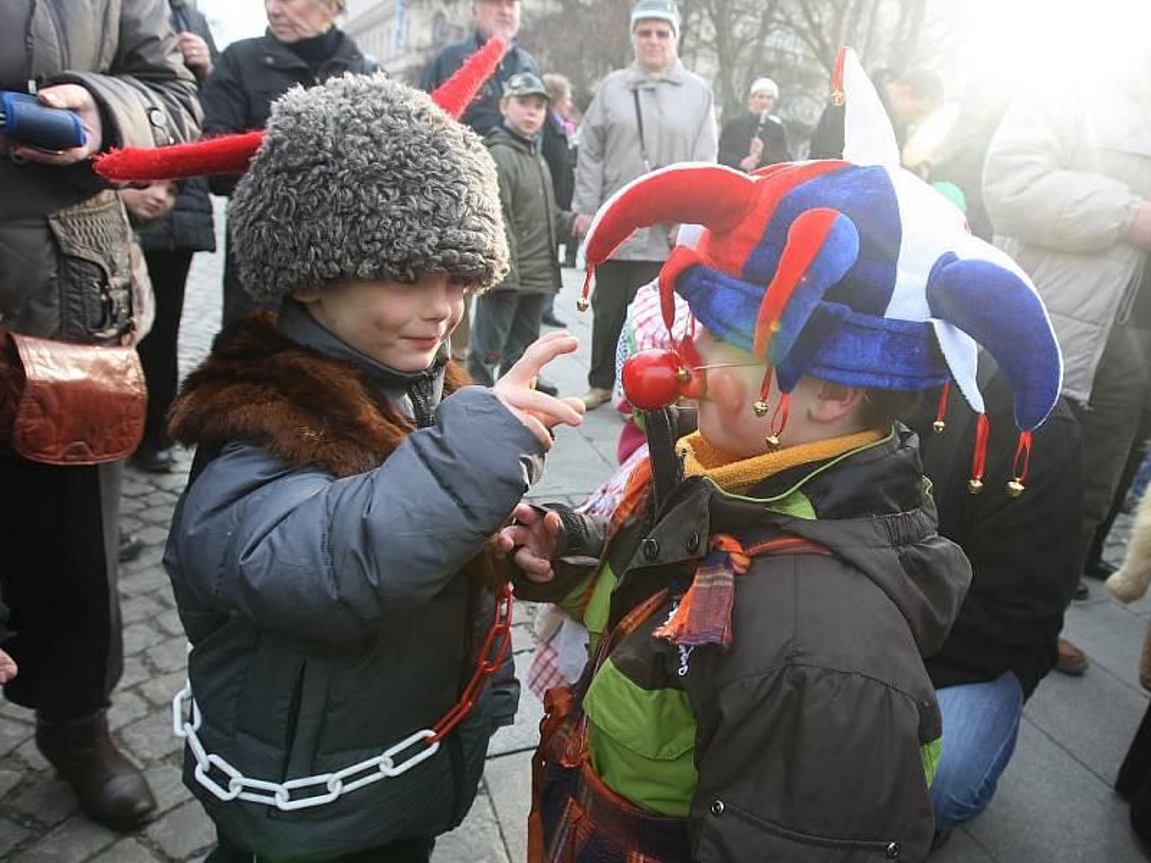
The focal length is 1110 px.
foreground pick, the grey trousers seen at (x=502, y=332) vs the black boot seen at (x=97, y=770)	The black boot
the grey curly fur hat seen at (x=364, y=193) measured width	229 mm
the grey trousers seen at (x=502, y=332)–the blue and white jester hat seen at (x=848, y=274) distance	2267 mm
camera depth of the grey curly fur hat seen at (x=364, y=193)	938 mm
